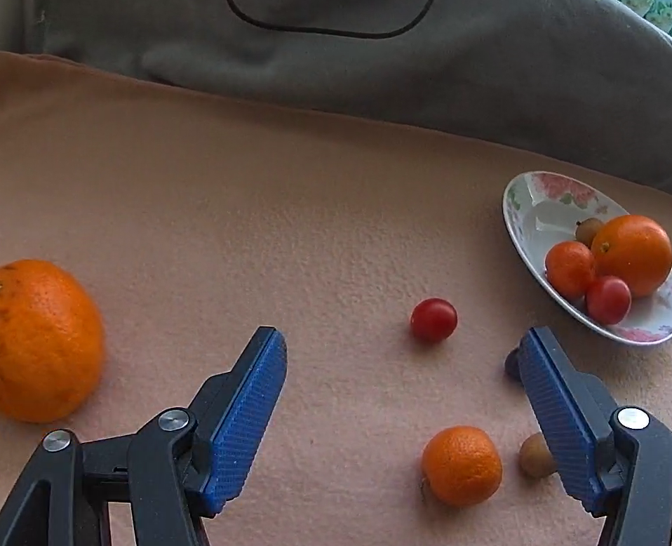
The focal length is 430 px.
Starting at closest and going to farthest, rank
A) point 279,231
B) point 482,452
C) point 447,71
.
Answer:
point 482,452
point 279,231
point 447,71

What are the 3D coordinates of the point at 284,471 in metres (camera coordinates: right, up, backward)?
(-0.024, -0.085, -0.171)

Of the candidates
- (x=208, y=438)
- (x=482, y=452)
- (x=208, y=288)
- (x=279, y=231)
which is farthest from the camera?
(x=279, y=231)

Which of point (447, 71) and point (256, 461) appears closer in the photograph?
point (256, 461)

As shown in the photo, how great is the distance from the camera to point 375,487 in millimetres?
174

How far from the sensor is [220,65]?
30.4cm

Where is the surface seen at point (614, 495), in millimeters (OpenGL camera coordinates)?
(48, -43, -59)

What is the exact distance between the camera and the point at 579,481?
6.8 cm

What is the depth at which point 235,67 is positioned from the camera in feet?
0.998

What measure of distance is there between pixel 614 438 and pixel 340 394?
0.483ft

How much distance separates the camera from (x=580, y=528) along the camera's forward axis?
16.6 centimetres

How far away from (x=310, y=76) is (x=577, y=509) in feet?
1.103

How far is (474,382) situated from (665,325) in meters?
0.166

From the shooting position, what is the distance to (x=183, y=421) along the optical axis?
0.267 feet

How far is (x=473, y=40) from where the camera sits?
0.280 meters

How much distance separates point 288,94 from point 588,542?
35.9 cm

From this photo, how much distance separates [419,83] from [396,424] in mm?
251

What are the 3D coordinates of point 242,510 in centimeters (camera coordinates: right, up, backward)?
(-4.1, -9.7, -15.5)

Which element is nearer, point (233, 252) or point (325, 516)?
point (325, 516)

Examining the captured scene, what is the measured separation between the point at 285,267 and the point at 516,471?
0.167 meters

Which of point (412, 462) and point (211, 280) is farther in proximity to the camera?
point (211, 280)

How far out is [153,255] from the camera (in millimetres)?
227

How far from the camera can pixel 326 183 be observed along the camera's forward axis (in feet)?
0.983
